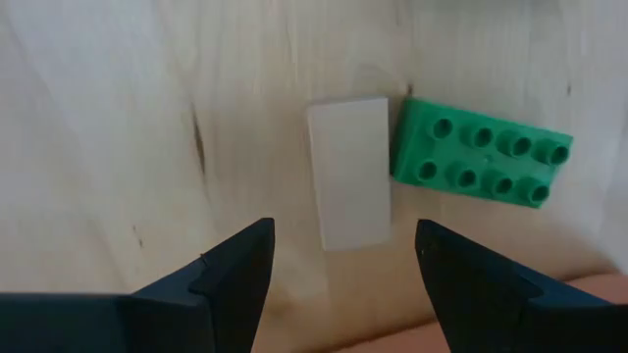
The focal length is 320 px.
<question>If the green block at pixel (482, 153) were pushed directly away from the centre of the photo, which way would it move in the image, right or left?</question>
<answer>right</answer>
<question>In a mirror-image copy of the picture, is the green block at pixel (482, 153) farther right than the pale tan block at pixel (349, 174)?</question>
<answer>no</answer>
